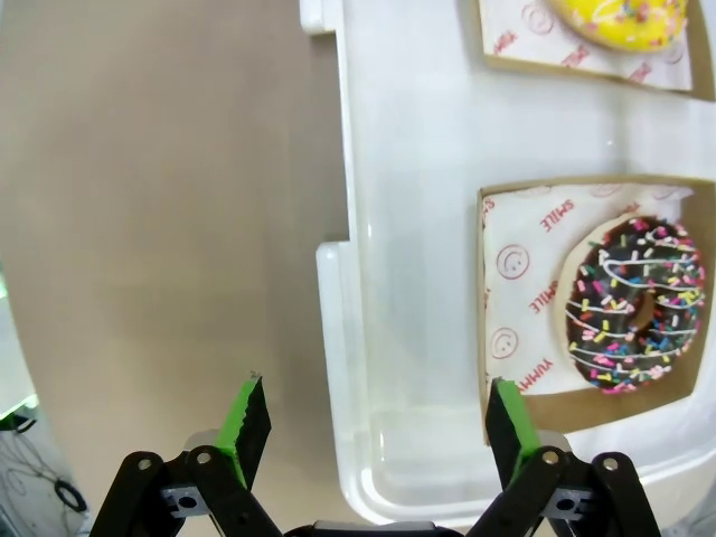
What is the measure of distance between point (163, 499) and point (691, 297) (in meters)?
0.24

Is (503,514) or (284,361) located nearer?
(503,514)

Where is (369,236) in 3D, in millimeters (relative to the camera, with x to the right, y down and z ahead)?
(5, -20, 198)

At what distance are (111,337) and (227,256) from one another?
104 millimetres

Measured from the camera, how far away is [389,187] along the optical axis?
0.632 feet

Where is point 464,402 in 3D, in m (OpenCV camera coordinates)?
(0.060, 0.071, 0.220)

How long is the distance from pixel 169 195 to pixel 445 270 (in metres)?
0.15

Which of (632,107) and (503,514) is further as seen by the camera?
(632,107)

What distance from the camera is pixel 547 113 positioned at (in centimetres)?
17.9

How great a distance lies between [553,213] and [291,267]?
0.14 meters

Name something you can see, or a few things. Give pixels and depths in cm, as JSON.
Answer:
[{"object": "liner", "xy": [526, 291], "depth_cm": 20.3}]

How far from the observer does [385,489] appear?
22.5 cm

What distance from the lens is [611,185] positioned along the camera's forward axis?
0.18 metres

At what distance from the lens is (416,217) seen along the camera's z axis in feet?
0.64

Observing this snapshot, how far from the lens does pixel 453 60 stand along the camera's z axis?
176 millimetres

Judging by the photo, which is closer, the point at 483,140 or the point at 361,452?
the point at 483,140

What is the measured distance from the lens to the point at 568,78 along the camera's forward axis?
172mm

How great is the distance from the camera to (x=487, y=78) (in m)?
0.18
